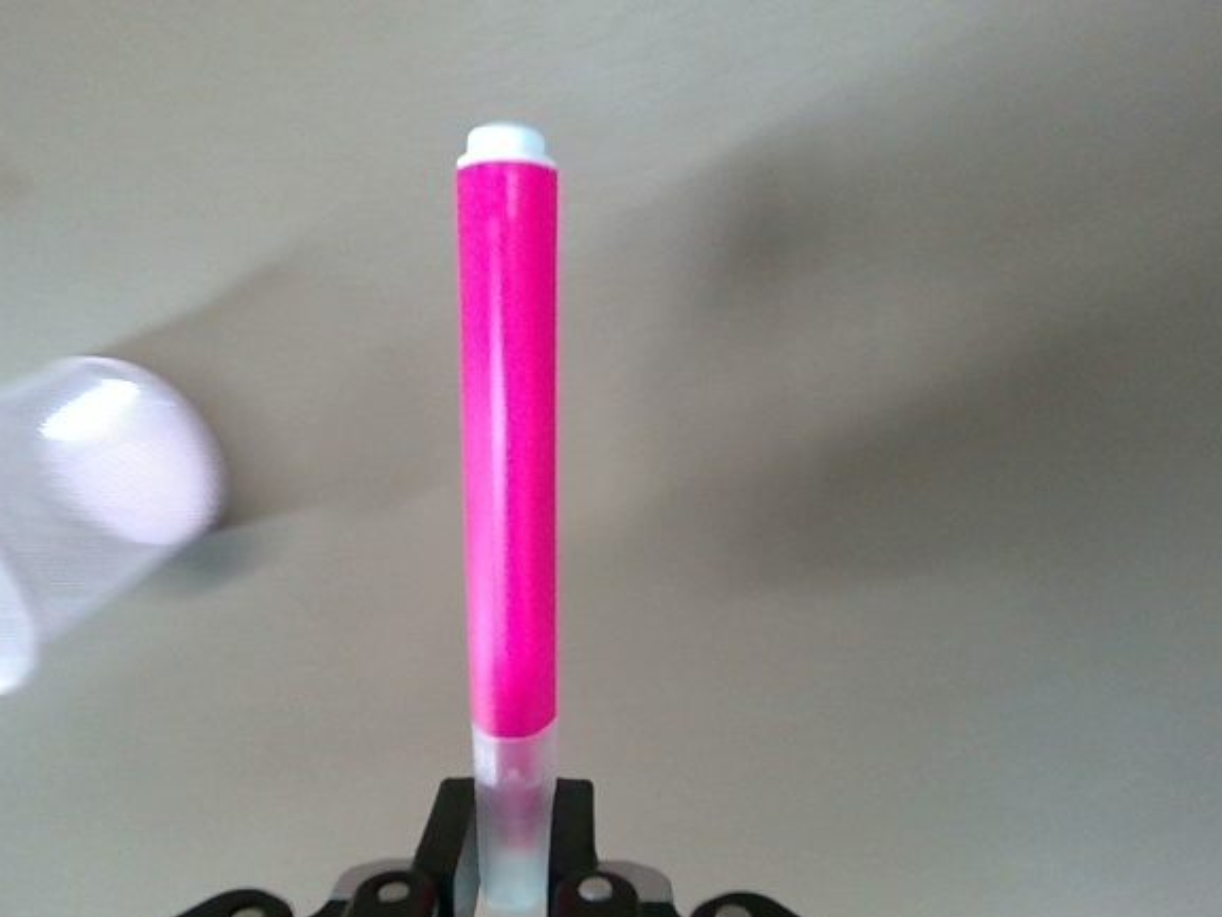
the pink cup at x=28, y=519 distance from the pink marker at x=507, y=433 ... 20.0 cm.
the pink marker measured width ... 1.4 cm.
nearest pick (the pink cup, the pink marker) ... The pink marker.
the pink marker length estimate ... 12.8 cm.
